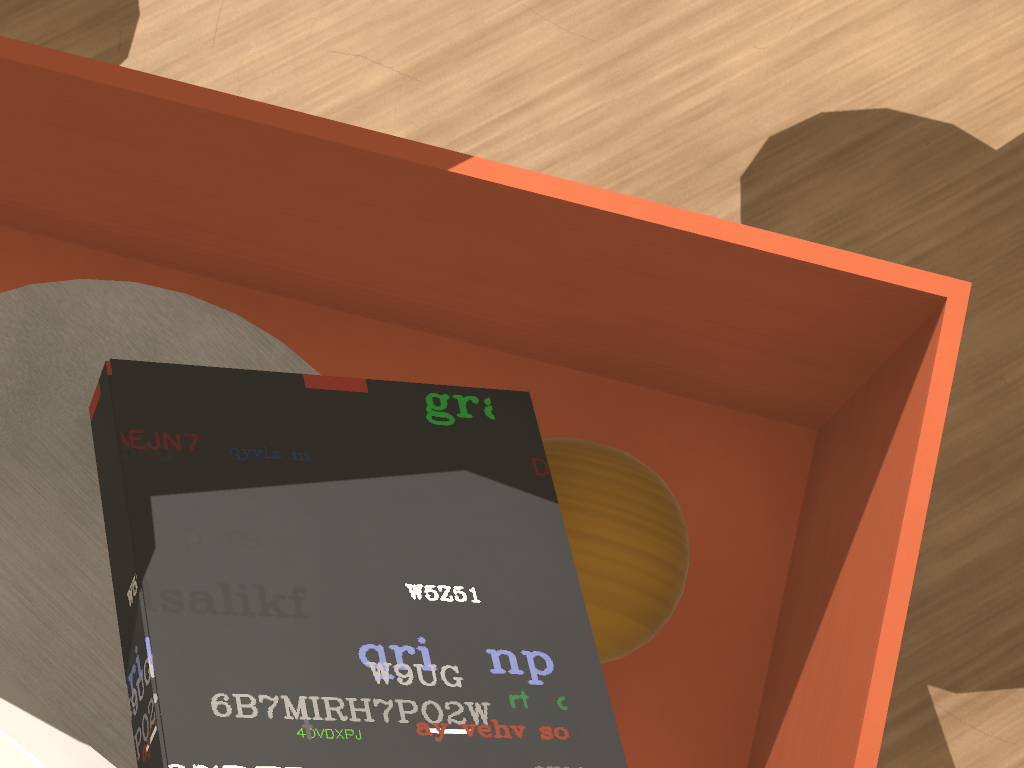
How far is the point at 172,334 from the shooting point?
867 mm

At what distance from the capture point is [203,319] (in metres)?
0.871

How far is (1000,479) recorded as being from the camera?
3.114 ft

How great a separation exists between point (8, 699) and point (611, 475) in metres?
0.203

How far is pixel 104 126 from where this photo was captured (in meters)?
0.806

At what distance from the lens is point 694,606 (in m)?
0.925

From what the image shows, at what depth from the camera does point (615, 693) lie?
916 mm

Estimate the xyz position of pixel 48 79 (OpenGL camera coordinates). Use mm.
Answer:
(-124, 81, -777)

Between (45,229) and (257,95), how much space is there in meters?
0.084

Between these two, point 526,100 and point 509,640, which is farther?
point 526,100

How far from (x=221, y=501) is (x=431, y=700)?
0.080 meters

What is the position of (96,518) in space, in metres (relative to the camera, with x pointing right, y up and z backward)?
(-0.121, -0.039, -0.848)

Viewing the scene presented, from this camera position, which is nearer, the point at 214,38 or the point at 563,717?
the point at 563,717

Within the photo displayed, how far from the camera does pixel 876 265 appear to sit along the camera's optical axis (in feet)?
2.564

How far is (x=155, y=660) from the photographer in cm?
74.8

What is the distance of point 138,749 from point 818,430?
0.931ft

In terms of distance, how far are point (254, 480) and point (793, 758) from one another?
0.579 feet

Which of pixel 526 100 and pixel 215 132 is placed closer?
pixel 215 132

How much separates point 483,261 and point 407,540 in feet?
0.301

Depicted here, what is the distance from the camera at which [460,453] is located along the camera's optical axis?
2.736 ft

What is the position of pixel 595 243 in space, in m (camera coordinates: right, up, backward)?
(0.023, 0.039, -0.806)
